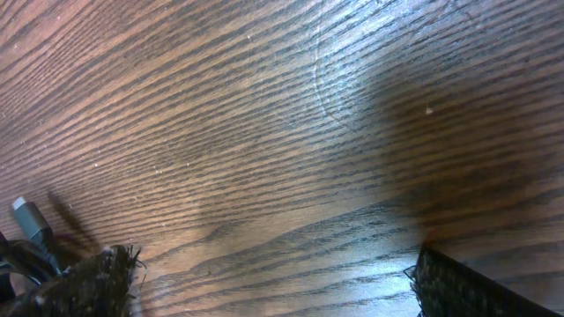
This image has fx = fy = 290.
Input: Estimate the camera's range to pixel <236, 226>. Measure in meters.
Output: roughly 0.124 m
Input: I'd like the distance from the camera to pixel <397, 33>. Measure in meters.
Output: roughly 0.082 m
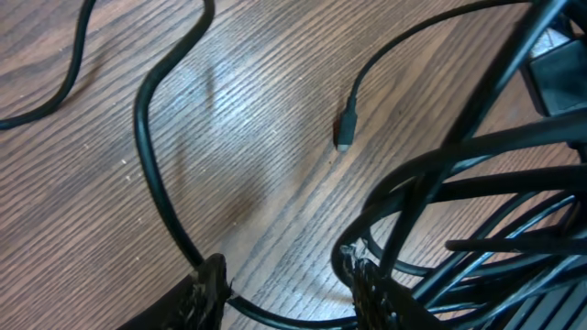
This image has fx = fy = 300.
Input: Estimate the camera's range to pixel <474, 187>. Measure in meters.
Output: roughly 0.077 m
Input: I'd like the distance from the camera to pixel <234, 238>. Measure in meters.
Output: roughly 0.202 m
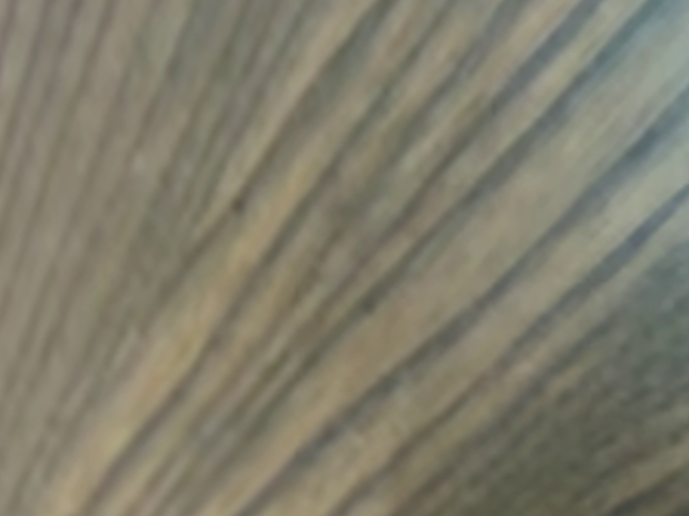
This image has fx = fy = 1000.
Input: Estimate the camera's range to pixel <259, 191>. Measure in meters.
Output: roughly 0.141 m
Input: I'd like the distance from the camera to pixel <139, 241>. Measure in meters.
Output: roughly 0.162 m
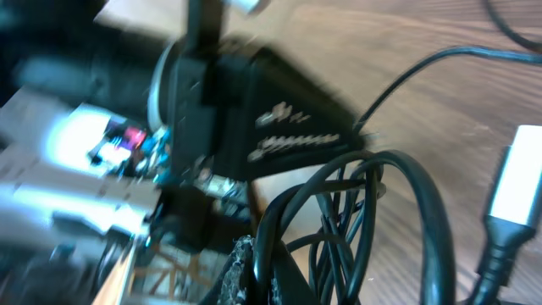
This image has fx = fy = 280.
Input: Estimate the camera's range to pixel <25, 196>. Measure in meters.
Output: roughly 0.321 m
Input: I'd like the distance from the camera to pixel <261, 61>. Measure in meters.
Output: roughly 0.125 m
